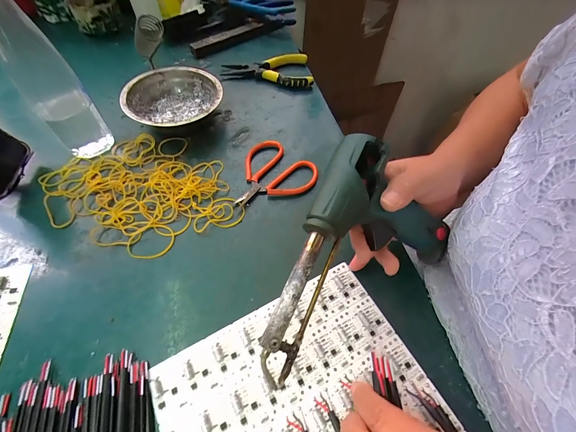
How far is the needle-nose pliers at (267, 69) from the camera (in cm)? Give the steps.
Opposite edges: (220, 75), (312, 76)
Physical size across the line of sight: about 15.1 cm
Size in the image = sqrt((312 - 220)^2 + (76 - 75)^2) = 92 px
Focal length: about 260 px
Depth = focal length * physical size / size in the image = 260 * 15.1 / 92 = 42.7 cm
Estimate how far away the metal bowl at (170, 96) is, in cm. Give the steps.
Opposite edges: (119, 104), (222, 88)
Physical size across the line of sight: about 14.7 cm
Size in the image = sqrt((222 - 119)^2 + (104 - 88)^2) = 104 px
Depth = focal length * physical size / size in the image = 260 * 14.7 / 104 = 36.8 cm
